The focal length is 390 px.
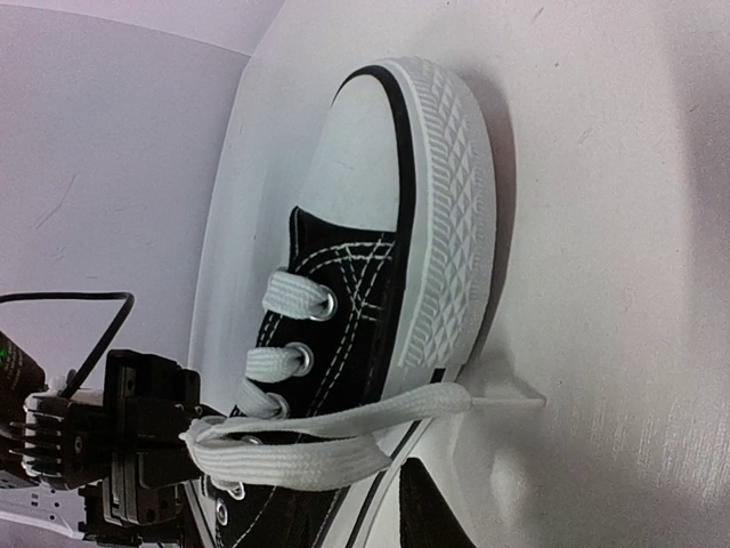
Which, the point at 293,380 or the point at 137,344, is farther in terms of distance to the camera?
the point at 137,344

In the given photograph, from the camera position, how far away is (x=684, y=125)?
60 mm

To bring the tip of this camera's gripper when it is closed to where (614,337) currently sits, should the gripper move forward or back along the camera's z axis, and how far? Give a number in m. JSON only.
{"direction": "back", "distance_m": 0.022}

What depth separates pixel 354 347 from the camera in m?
0.100

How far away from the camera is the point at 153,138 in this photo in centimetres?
61.3

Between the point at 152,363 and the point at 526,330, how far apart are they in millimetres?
205

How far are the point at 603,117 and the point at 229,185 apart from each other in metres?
0.486

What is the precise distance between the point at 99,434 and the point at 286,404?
0.139 meters

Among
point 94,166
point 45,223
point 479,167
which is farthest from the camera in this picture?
point 94,166

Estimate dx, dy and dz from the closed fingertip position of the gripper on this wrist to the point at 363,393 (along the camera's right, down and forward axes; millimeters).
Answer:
(-1, -21, 4)

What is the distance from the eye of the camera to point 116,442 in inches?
6.65

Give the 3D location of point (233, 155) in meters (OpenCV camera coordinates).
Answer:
(-0.176, -0.169, 0.526)

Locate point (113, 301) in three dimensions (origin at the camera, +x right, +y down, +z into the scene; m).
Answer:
(-0.404, 0.045, 0.568)

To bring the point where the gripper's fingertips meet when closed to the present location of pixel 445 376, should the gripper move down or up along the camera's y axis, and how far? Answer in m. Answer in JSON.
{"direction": "up", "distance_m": 0.024}

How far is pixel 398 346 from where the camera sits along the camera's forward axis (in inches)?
3.67

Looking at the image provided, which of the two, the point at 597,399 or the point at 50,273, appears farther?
the point at 50,273

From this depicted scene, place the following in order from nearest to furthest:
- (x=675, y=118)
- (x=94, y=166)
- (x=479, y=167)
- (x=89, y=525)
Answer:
(x=675, y=118) < (x=479, y=167) < (x=89, y=525) < (x=94, y=166)

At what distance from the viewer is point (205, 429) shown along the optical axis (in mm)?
104

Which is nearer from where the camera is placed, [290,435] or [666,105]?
[666,105]

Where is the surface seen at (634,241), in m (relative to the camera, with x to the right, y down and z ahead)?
(0.061, -0.007, 0.071)

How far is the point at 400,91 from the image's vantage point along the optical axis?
9.3cm

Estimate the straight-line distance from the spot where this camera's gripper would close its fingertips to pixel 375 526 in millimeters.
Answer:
57

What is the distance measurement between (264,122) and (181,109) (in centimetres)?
36.5

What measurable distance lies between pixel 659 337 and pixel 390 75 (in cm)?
9.1

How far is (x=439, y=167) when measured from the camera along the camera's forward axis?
0.089 metres

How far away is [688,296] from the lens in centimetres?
5.8

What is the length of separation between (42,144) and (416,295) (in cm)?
72.9
